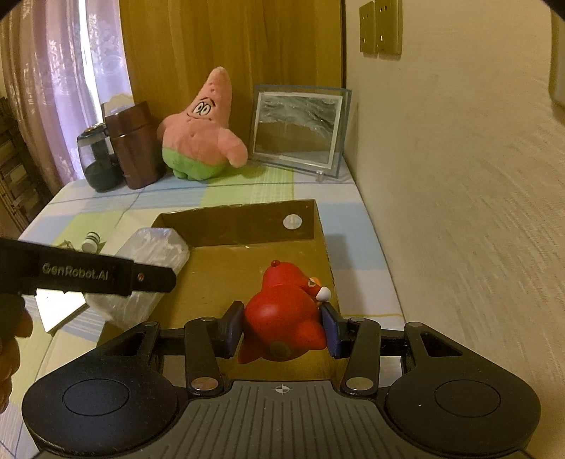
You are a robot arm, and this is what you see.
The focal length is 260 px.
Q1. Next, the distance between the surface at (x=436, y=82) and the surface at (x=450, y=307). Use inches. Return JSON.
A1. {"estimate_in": 7.4}

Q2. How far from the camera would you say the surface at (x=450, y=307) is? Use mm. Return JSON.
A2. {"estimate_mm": 175}

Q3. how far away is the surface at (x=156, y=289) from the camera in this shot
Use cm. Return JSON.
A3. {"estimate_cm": 14.5}

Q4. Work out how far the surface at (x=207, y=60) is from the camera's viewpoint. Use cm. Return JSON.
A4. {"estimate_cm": 46.0}

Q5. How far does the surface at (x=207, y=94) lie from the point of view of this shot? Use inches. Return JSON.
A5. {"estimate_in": 18.3}

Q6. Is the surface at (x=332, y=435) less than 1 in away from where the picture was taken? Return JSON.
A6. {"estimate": false}

